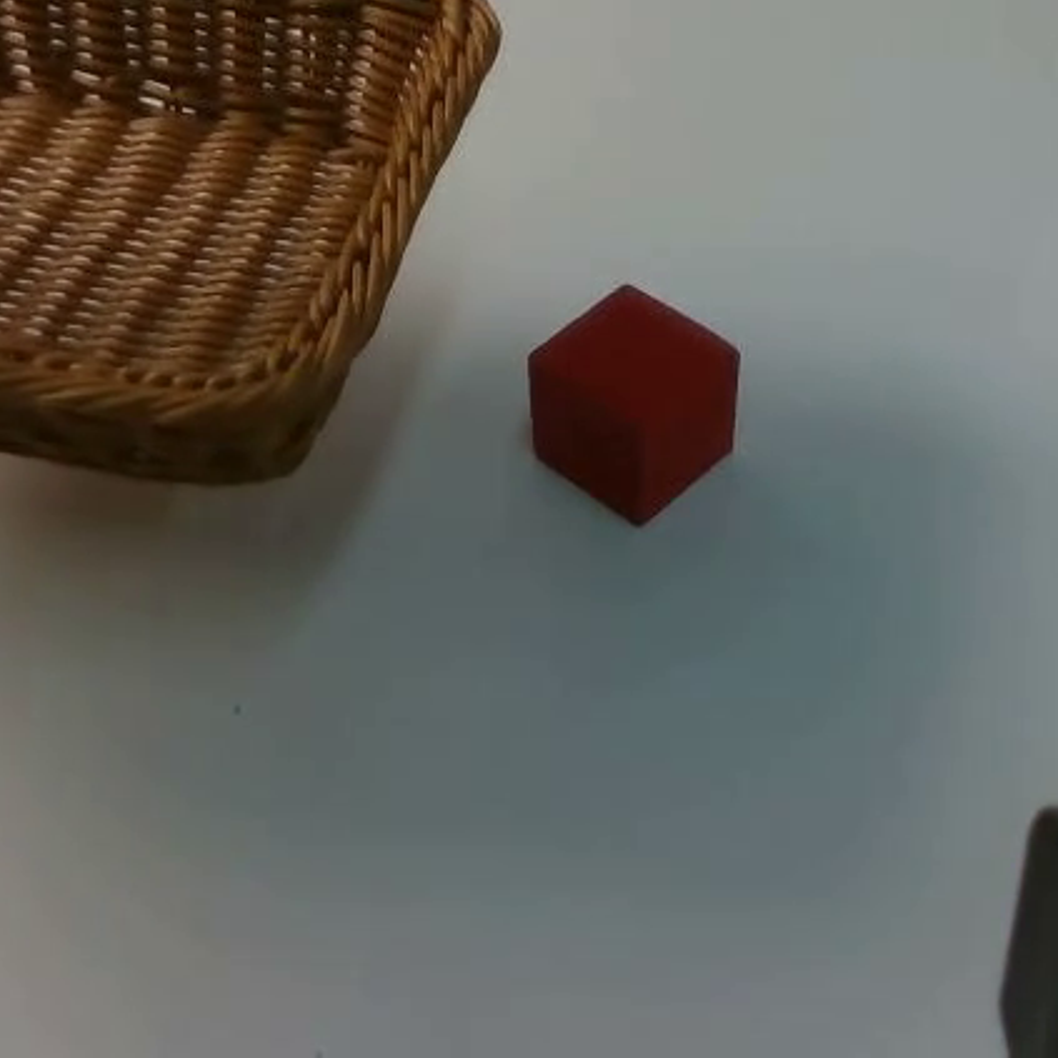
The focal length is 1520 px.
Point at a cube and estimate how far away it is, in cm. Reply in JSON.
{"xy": [631, 398], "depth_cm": 47.9}
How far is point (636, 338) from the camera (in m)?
0.498
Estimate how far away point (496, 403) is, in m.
0.550
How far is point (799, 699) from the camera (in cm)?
46.0
